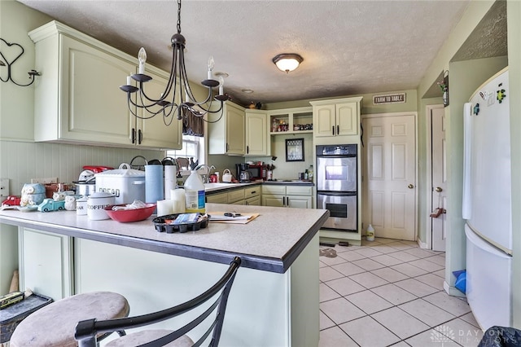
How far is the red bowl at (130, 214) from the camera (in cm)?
121.3
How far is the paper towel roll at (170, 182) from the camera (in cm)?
146.9
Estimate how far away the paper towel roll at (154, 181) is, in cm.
145.2
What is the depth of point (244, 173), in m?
4.36
